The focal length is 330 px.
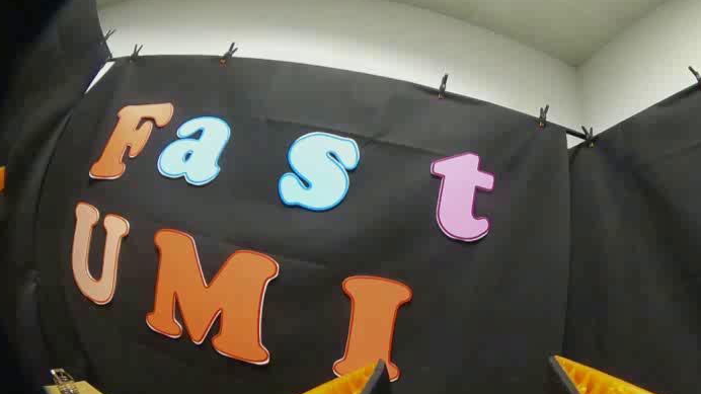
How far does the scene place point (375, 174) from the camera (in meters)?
0.746

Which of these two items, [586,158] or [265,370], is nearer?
[265,370]

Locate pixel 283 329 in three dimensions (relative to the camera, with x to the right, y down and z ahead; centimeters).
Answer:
(-14.9, 28.3, 60.8)

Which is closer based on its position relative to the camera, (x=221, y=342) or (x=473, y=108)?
(x=221, y=342)

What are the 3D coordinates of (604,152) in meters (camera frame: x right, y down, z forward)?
(0.767, -0.194, 0.820)

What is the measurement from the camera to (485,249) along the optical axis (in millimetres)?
703

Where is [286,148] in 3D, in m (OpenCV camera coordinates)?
(-0.156, -0.132, 0.780)

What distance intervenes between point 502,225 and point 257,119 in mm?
685

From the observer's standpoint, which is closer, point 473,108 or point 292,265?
point 292,265

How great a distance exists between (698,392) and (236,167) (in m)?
1.120

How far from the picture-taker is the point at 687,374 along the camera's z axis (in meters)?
0.291

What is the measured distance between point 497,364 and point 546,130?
81.2 cm

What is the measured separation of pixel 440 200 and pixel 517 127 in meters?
0.437

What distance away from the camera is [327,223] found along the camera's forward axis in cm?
68.9

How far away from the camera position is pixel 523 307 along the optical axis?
65.1cm

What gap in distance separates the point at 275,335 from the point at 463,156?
622mm

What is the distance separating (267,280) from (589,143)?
1.093m

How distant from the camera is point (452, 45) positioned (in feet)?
8.745

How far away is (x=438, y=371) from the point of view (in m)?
0.594

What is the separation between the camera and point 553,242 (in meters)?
0.734

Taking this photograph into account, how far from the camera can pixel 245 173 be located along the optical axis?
74.3 cm
